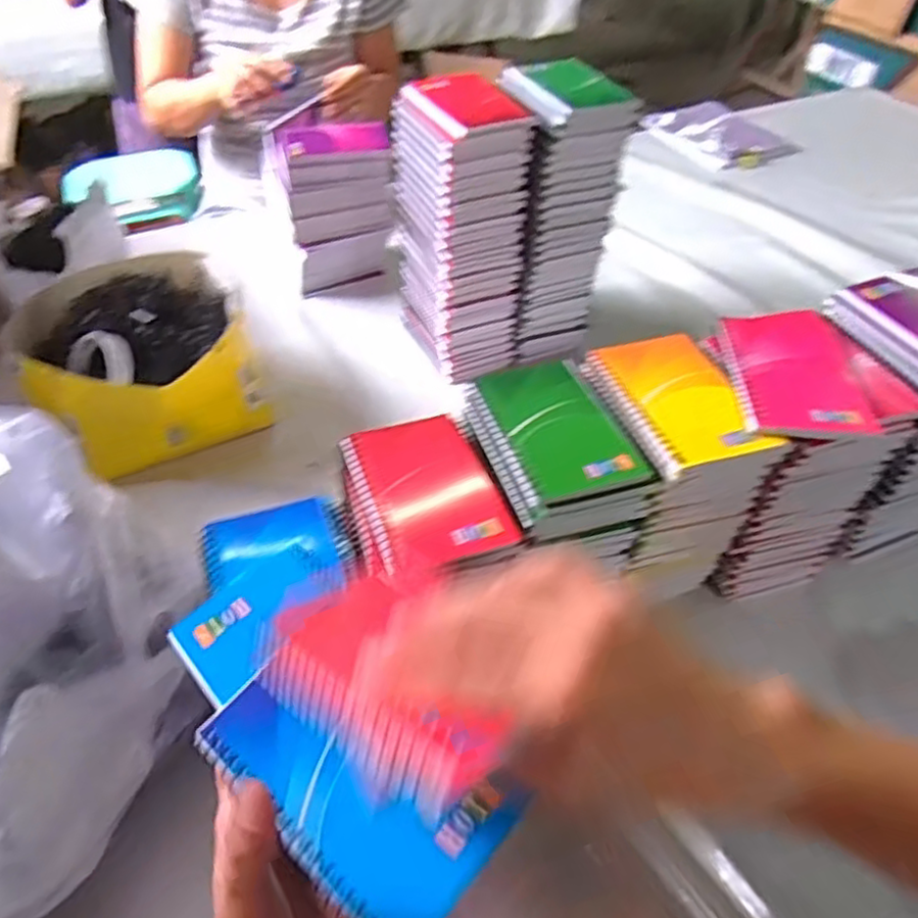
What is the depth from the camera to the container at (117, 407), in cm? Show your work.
Edges: (26, 399), (244, 322)
Actual size across the line of sight ≈ 24.6 cm
Size in pixels = √((244 - 26)² + (399 - 322)²) = 231 px
Focal length ≈ 700 px
Depth = focal length · actual size / size in pixels = 700 · 24.6 / 231 = 74.5 cm
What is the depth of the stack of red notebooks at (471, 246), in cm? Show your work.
Edges: (461, 73), (461, 383)
Actual size across the line of sight ≈ 33.6 cm
Size in pixels = 383 - 73 = 310 px
Depth = focal length · actual size / size in pixels = 700 · 33.6 / 310 = 75.9 cm
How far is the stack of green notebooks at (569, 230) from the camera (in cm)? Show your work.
Edges: (561, 59), (577, 348)
Actual size across the line of sight ≈ 31.9 cm
Size in pixels = √((577 - 561)² + (348 - 59)²) = 289 px
Depth = focal length · actual size / size in pixels = 700 · 31.9 / 289 = 77.3 cm
